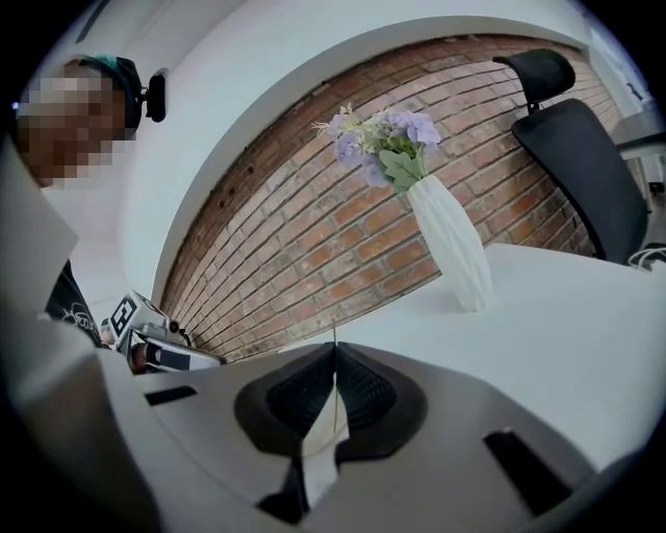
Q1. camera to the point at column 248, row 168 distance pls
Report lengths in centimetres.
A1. 48.9 cm

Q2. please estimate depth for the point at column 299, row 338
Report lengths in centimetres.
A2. 55.8 cm

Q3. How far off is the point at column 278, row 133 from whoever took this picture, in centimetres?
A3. 43.4 cm

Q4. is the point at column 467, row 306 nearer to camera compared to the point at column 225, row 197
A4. Yes

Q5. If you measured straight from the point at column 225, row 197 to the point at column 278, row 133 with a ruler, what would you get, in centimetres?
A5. 32.8 cm

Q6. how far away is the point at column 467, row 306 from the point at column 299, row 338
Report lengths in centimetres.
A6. 53.9 cm

